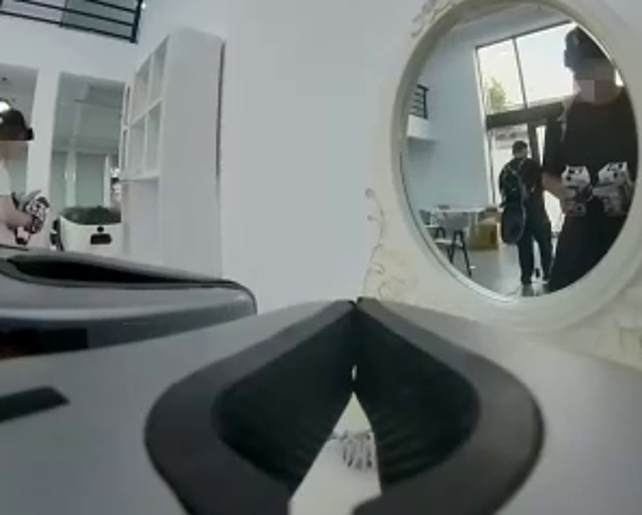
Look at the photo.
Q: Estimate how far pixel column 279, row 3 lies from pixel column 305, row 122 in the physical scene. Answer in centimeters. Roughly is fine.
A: 50
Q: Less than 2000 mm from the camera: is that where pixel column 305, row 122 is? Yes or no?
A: yes
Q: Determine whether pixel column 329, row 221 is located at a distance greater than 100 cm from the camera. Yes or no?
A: no
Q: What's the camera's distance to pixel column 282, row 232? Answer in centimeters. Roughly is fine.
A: 103
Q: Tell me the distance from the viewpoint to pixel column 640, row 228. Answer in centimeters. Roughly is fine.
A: 35
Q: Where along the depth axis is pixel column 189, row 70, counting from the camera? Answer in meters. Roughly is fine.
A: 1.21
